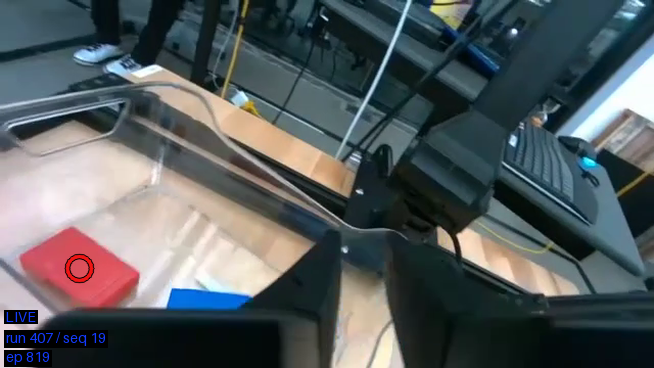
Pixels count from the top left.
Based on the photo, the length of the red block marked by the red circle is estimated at 68 millimeters.
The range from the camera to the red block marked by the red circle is 223 millimeters.
